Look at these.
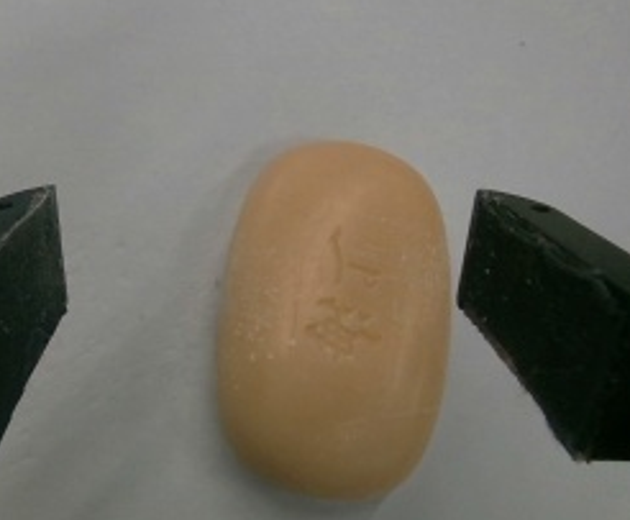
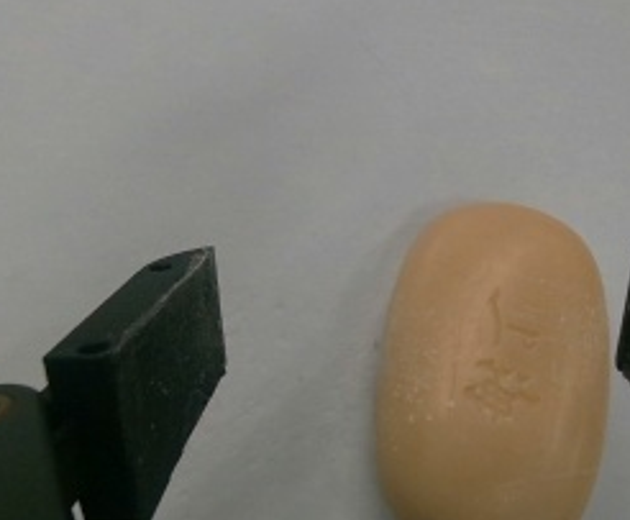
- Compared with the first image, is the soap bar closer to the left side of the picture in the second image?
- No.
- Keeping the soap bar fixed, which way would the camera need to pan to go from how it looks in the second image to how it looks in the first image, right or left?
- Right.
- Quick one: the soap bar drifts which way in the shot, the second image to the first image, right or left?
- Left.
